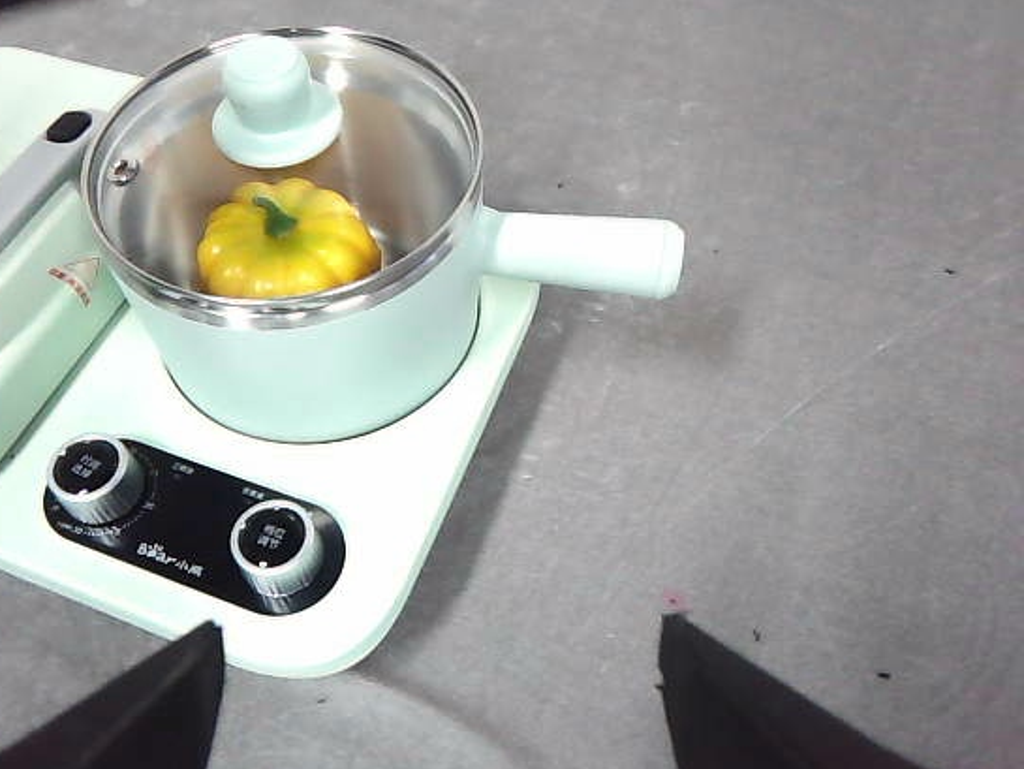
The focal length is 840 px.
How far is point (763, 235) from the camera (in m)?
0.50
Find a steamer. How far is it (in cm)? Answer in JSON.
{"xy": [331, 361], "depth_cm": 32.3}
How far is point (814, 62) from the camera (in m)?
0.58
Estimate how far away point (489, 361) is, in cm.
39.1
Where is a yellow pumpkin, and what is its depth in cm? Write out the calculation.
Location: (288, 241)
Edge pixels: (196, 248), (366, 228)
Size in the image = √((366 - 196)² + (248 - 228)²) = 171 px
Actual size ≈ 7.4 cm
Distance from the camera = focal length · actual size / size in the image = 840 · 7.4 / 171 = 36.4 cm
